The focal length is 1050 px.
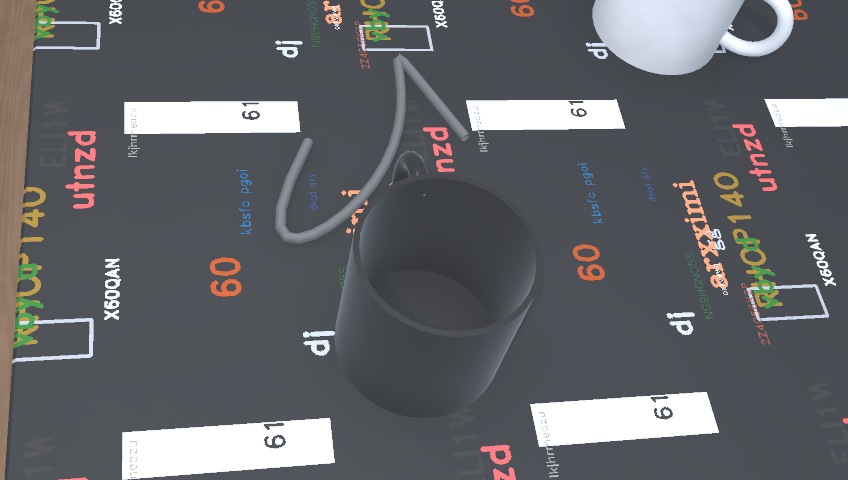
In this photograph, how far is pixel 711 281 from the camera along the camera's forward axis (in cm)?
63.2

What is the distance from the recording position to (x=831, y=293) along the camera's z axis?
642 mm

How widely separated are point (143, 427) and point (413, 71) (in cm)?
28.4

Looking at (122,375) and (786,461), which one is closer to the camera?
(122,375)

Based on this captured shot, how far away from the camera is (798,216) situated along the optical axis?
671 mm

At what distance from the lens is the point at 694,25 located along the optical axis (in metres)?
0.681

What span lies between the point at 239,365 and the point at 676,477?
0.238 metres

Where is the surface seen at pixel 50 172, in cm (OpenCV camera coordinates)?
(-21.2, -3.8, 59.7)

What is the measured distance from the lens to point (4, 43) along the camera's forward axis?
176.9cm

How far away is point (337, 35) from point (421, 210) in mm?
194

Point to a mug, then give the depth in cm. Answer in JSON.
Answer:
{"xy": [436, 281], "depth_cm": 59.6}

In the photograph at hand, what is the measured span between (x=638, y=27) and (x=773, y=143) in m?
0.119

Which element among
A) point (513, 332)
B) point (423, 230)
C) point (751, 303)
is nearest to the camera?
point (513, 332)

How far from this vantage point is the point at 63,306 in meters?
0.554

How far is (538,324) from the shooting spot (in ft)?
1.955

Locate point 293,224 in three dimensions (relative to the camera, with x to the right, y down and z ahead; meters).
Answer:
(-0.075, -0.009, 0.605)

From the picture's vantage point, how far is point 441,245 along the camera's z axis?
575 mm

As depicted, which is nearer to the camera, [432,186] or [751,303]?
[432,186]
